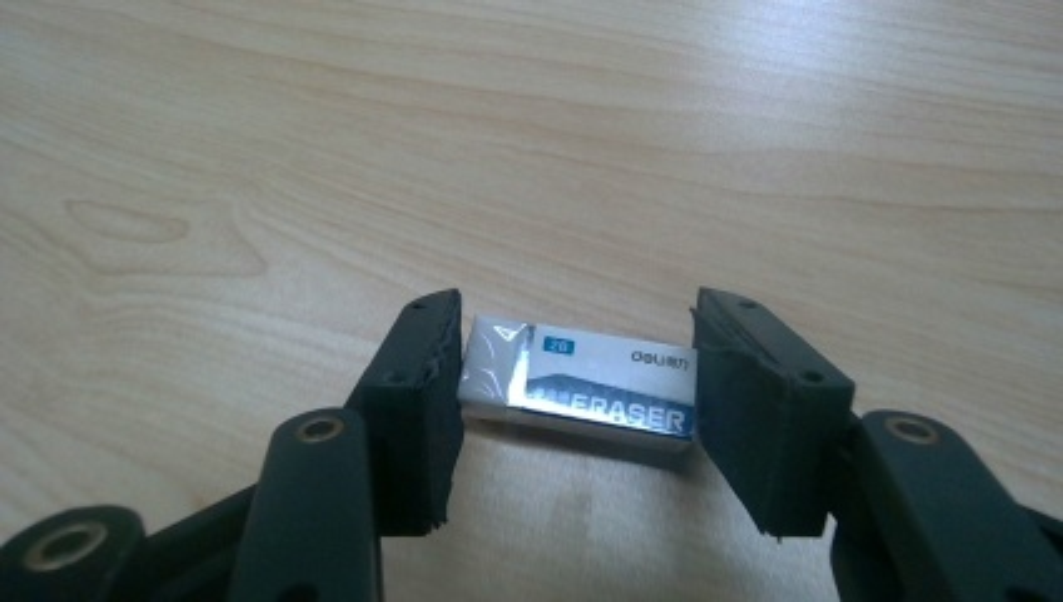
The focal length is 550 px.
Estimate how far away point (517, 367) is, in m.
0.086
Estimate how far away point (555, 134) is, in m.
0.144
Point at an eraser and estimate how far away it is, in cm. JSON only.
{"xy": [560, 380], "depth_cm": 8.4}
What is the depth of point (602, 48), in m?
0.158
